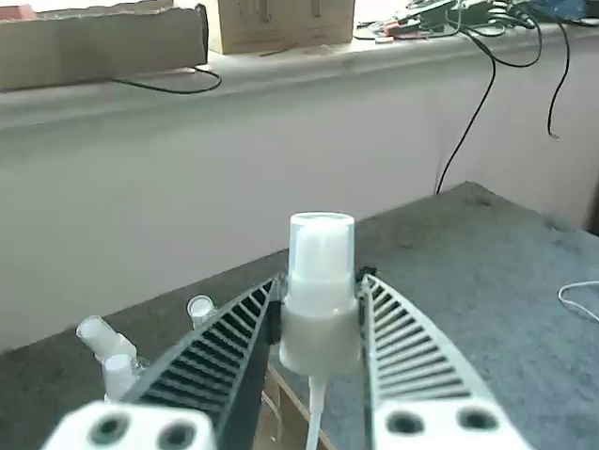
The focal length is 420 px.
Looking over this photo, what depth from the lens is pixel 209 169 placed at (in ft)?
1.637

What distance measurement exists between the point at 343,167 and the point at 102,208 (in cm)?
32.4

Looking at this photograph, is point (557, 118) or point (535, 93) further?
point (557, 118)

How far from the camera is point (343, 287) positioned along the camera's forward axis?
11.5 centimetres

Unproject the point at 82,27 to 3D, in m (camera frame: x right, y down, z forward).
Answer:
(-0.176, -0.159, 0.344)

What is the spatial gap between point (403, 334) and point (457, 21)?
65.4 centimetres

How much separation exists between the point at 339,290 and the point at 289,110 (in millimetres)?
439

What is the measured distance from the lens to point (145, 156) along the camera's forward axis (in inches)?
17.82

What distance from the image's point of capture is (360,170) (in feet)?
2.078

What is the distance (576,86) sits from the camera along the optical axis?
831 mm

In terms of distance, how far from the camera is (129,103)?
15.56 inches

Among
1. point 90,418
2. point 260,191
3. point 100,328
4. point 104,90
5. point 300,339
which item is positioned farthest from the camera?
point 260,191

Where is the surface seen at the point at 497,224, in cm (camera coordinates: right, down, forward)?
(30.6, -0.1, 65.7)

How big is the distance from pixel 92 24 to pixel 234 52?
0.186 meters

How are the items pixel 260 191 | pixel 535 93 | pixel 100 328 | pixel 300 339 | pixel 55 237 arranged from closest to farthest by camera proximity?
pixel 300 339
pixel 100 328
pixel 55 237
pixel 260 191
pixel 535 93

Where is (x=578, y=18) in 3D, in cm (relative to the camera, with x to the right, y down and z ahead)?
(45.7, -33.8, 68.9)

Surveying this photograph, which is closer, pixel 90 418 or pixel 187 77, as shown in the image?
pixel 90 418

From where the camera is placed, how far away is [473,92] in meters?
0.698

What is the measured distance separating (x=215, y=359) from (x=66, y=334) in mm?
461

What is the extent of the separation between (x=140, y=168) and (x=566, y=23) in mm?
702

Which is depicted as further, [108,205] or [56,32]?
[108,205]

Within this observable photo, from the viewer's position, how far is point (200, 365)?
9.4cm

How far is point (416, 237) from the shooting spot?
2.074ft
